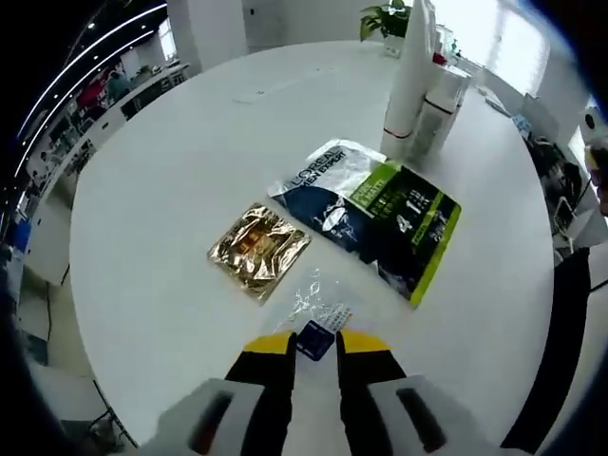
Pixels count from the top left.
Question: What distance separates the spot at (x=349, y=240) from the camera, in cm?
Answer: ~15.1 cm

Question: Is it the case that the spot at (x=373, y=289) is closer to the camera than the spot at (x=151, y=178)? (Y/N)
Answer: Y

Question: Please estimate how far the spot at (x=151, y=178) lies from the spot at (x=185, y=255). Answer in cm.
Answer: ~16.0 cm

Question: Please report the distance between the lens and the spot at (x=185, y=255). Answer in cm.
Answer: ~15.2 cm

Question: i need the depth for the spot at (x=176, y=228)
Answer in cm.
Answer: ~16.4 cm

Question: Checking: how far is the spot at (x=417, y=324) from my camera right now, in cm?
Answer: ~12.5 cm

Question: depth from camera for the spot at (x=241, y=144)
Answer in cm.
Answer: ~21.6 cm

